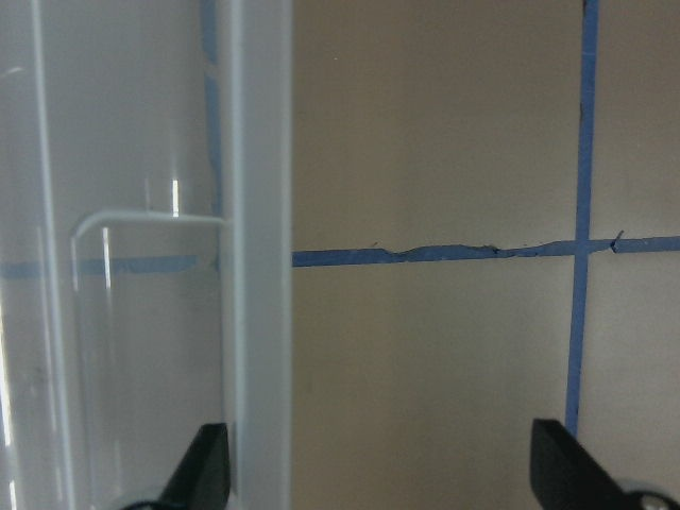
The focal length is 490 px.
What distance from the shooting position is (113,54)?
28.3 cm

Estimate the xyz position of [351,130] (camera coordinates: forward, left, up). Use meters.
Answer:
(0.305, -0.003, 0.075)

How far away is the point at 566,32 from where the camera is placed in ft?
1.02

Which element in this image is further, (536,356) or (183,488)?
(536,356)

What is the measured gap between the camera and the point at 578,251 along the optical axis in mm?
334

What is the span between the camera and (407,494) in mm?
348

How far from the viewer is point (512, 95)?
31.2 cm

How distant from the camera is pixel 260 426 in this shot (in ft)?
1.08

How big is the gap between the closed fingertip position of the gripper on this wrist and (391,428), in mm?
191

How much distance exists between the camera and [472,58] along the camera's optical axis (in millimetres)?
306

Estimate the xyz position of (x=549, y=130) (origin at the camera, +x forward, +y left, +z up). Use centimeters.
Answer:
(31.8, -13.2, 7.9)

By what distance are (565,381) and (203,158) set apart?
28.9cm

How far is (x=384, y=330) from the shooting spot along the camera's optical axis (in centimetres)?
32.7

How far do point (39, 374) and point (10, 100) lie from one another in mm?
166

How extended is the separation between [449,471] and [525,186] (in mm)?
205

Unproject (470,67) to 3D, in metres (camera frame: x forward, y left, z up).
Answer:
(0.307, -0.077, 0.115)

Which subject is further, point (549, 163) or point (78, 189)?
point (549, 163)

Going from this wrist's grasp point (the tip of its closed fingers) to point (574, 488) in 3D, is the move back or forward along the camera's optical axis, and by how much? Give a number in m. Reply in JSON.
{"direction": "back", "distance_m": 0.041}

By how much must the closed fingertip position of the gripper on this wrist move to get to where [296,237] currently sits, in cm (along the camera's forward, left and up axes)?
(15.2, 4.2, 6.9)

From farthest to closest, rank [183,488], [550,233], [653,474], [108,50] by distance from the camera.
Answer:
[653,474] > [550,233] > [108,50] > [183,488]

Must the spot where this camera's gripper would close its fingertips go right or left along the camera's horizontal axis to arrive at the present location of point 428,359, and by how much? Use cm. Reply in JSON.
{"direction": "right", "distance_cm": 4.5}

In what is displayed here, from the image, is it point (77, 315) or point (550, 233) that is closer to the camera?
point (77, 315)

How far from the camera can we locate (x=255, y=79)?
0.29 metres

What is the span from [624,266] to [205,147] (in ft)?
0.95

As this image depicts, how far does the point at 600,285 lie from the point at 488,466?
15.1 cm

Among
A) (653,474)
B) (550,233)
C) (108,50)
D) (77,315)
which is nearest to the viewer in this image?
(108,50)

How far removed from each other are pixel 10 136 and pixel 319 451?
274 millimetres
